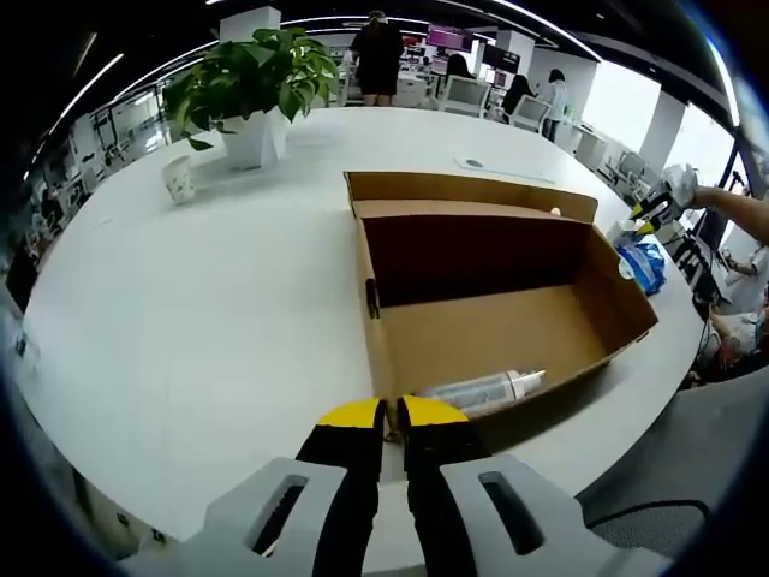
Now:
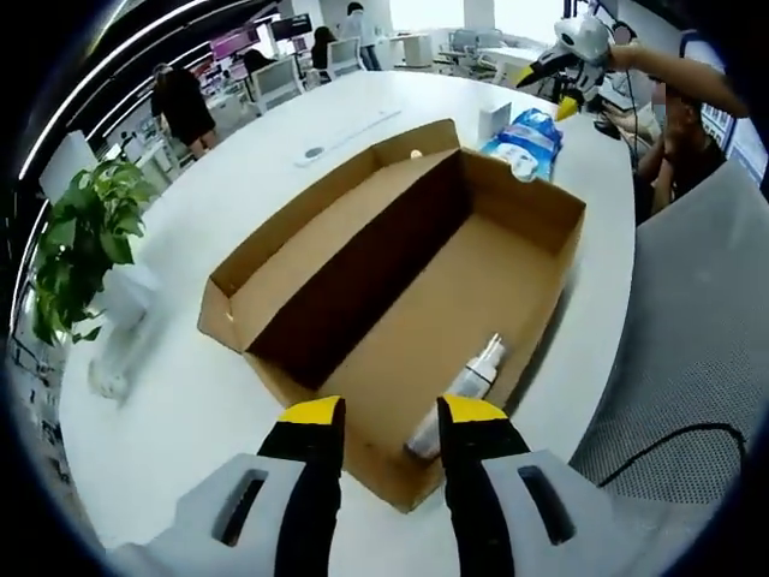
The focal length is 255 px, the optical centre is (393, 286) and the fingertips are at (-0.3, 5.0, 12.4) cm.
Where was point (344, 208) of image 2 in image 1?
[484, 206]
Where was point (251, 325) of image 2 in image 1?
[370, 211]
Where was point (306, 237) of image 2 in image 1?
[444, 204]
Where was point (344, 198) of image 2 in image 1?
[485, 204]
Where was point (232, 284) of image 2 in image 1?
[359, 192]
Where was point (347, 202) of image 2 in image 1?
[486, 207]
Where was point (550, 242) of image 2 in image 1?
[611, 340]
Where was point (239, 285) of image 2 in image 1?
[363, 198]
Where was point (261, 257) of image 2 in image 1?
[395, 193]
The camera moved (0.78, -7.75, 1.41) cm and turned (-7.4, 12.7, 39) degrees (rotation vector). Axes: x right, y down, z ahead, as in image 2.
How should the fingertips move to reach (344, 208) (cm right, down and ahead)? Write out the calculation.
In image 1: (484, 206)
Lens distortion: too large to triangulate
Depth by eye ≈ 27.8 cm
Right of the camera ≈ -5.7 cm
Down from the camera ≈ -8.9 cm
Offset = (right, down, depth) - fingertips = (-5.7, -8.9, 27.8) - (-0.3, 5.0, 12.4) = (-5.4, -13.9, 15.4) cm
Between the fingers? no
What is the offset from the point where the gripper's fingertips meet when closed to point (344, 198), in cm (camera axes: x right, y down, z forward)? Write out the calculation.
In image 1: (485, 204)
Lens distortion: too large to triangulate
Depth by eye ≈ 32.0 cm
Right of the camera ≈ -6.6 cm
Down from the camera ≈ -11.6 cm
Offset = (right, down, depth) - fingertips = (-6.6, -11.6, 32.0) - (-0.3, 5.0, 12.4) = (-6.3, -16.6, 19.6) cm
Between the fingers? no
